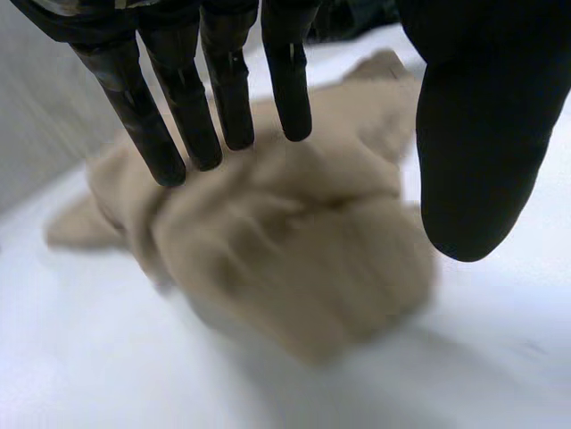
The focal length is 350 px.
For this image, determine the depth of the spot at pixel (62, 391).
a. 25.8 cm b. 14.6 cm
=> a
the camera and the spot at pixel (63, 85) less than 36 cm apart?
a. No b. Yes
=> a
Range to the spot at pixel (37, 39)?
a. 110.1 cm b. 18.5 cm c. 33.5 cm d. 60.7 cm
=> d
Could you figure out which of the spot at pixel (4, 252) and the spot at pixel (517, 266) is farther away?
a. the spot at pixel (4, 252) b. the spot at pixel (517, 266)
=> a
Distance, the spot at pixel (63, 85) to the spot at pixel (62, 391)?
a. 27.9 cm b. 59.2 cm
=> b
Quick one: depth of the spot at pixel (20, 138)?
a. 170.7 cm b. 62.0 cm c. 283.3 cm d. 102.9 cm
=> b
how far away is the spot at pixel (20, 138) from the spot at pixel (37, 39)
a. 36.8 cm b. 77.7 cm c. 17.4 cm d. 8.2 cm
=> c
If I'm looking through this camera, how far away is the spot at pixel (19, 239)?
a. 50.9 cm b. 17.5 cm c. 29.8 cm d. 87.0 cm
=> a
